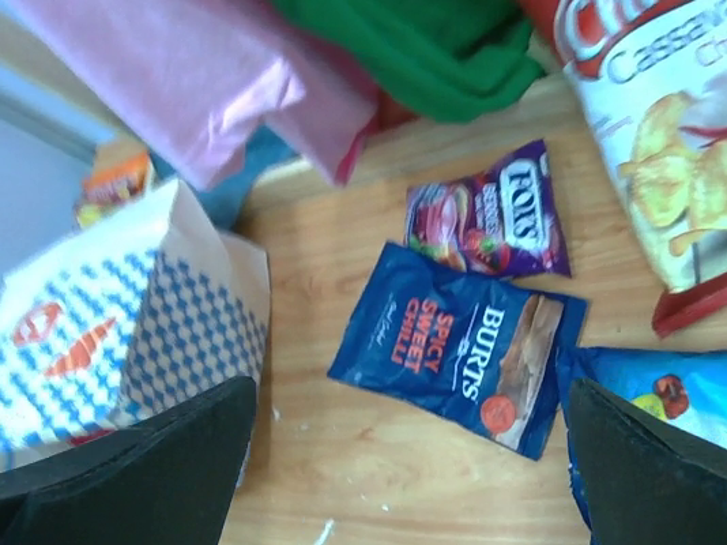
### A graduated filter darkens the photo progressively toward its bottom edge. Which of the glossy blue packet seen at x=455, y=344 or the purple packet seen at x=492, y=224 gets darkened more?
The glossy blue packet

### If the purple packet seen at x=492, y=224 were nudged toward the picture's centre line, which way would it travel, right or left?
Left

